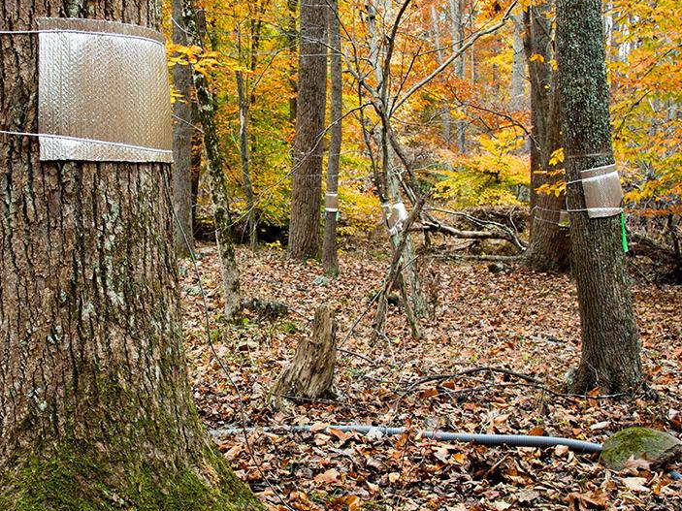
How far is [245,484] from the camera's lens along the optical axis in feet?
10.3

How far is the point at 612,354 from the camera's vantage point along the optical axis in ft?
19.5

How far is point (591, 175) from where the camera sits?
5847 mm

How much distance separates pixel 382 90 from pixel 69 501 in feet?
17.6

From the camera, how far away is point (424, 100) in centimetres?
1741

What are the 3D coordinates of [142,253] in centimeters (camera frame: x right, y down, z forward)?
(-72, -1, 262)

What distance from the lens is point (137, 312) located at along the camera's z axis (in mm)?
2600

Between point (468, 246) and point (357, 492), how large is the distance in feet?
42.6

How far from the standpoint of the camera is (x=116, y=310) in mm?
2540

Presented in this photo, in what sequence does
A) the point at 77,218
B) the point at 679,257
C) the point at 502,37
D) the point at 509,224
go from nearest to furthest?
the point at 77,218, the point at 679,257, the point at 509,224, the point at 502,37

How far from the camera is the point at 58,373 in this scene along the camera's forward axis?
2.46m

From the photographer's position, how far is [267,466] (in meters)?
3.85

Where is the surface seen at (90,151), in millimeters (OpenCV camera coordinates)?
(-867, -361, 2482)

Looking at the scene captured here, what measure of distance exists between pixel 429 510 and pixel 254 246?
1057cm

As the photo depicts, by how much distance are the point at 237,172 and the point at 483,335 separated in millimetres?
8628

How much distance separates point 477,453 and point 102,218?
9.03 ft

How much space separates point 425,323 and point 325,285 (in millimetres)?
2661

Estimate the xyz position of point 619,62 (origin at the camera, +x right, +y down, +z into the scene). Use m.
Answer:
(3.69, -2.60, 10.80)

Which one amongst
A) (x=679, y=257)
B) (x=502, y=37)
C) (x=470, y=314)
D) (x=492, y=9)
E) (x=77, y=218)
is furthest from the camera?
(x=502, y=37)

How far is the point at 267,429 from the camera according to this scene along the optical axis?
4.57 metres

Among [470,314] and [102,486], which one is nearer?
[102,486]

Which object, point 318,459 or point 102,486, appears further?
point 318,459

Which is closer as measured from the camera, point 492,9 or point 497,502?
point 497,502
